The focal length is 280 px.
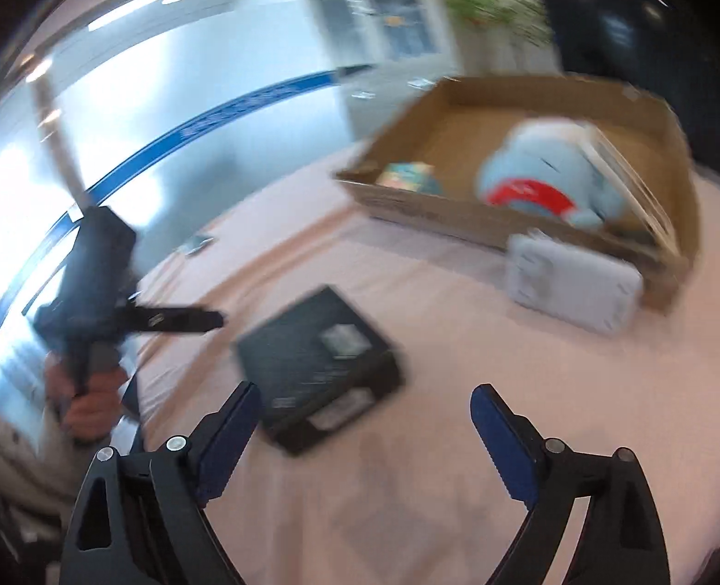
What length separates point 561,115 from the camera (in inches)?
12.86

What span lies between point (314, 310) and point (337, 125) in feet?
5.245

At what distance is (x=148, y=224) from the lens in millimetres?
1142

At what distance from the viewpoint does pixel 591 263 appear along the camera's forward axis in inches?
6.34

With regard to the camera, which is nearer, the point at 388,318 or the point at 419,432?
the point at 419,432

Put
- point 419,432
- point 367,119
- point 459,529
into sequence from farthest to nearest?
point 367,119
point 419,432
point 459,529

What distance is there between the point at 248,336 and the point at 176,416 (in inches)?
6.06

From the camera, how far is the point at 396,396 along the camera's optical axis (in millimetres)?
217

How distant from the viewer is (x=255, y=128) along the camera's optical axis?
1248 mm

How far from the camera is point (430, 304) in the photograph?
0.282 meters

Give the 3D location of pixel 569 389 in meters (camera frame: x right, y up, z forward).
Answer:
(0.162, -0.074, 0.167)

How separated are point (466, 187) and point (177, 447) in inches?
16.18

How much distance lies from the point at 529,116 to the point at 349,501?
0.607 metres

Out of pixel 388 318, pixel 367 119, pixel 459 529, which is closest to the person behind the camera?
pixel 459 529

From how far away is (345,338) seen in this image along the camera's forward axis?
20.8 cm

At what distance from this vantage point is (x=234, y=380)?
275mm

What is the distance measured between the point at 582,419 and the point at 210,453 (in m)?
0.226

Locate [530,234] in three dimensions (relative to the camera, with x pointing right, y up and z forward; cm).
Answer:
(15.4, 5.4, 22.1)

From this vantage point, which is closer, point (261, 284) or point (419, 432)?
point (419, 432)

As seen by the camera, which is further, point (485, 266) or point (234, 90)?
point (234, 90)

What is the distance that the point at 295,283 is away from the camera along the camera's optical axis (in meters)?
0.384

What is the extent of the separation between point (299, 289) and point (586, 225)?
0.339 m

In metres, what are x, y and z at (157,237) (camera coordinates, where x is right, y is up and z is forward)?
(-1.061, 0.296, 1.200)
